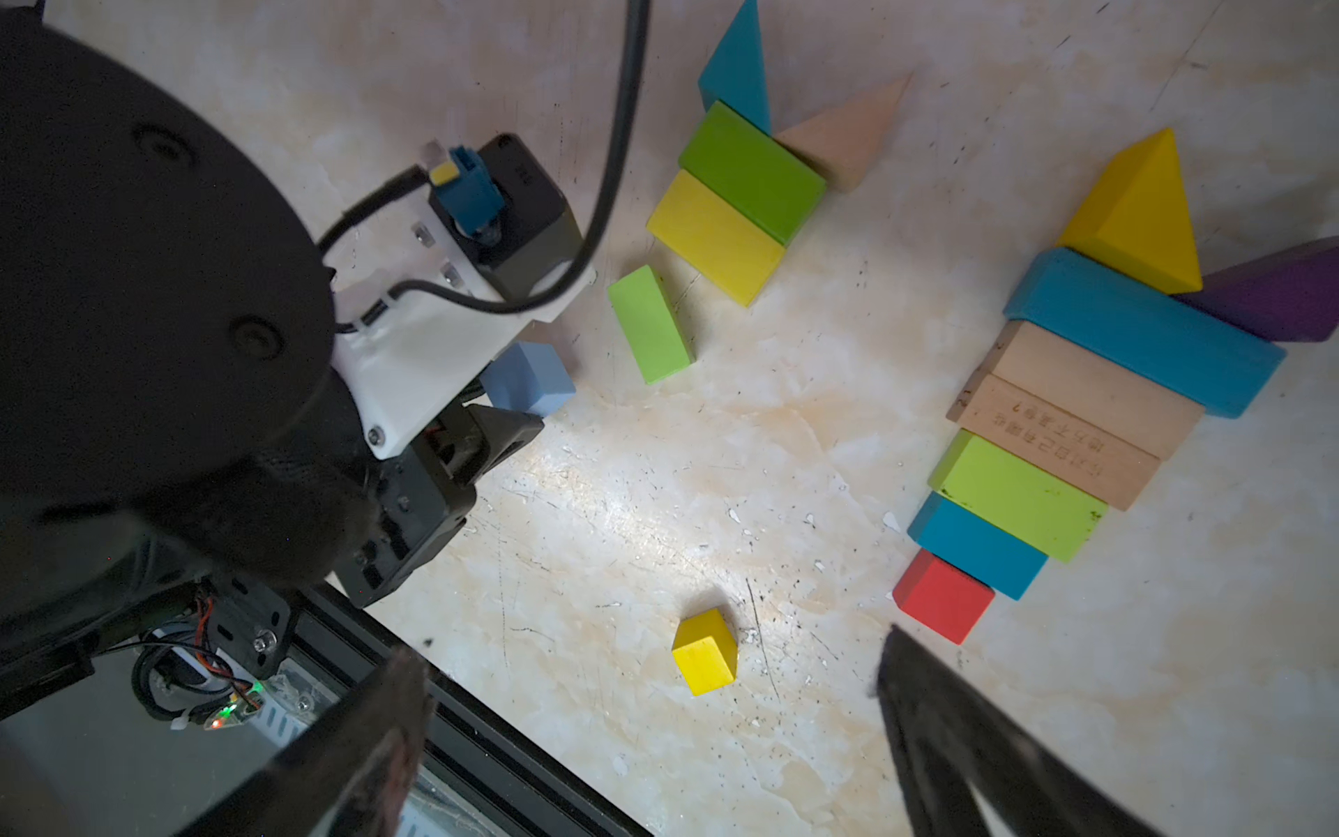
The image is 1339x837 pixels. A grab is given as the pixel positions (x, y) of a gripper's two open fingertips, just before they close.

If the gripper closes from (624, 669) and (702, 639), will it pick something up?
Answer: No

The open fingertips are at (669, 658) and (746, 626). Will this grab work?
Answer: Yes

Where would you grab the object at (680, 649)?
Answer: [[667, 659], [750, 627]]

